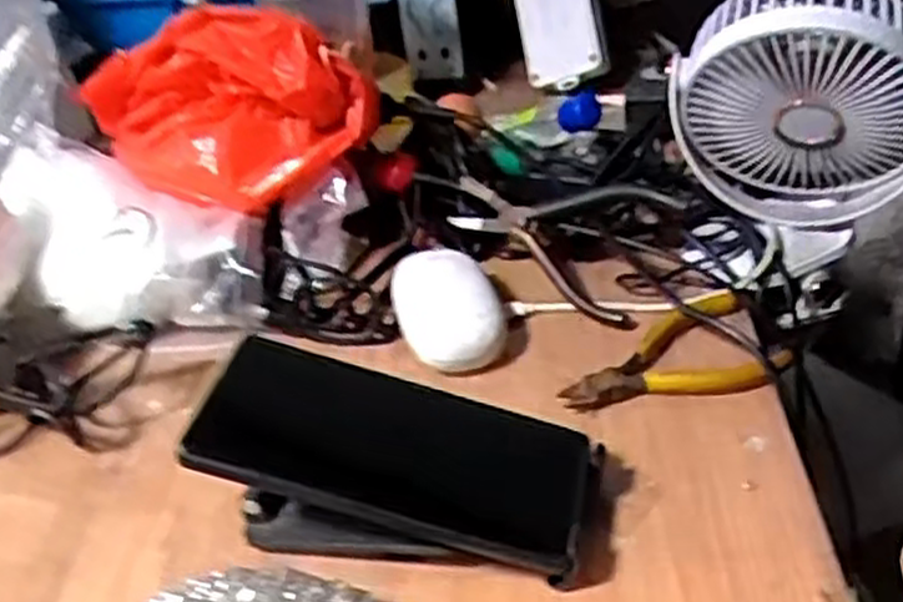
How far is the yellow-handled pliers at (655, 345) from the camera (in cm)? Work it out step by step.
Edges: (559, 392), (793, 359)
Physical size across the line of sight ≈ 12.8 cm
Size in the image = √((793 - 559)² + (392 - 359)²) = 236 px
Focal length ≈ 980 px
Distance from the camera = focal length · physical size / size in the image = 980 · 12.8 / 236 = 53.2 cm
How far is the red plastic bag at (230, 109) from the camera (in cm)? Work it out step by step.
Edges: (129, 171), (327, 42)
Physical size across the line of sight ≈ 14.5 cm
Size in the image = √((327 - 129)² + (171 - 42)²) = 236 px
Distance from the camera = focal length · physical size / size in the image = 980 · 14.5 / 236 = 60.2 cm
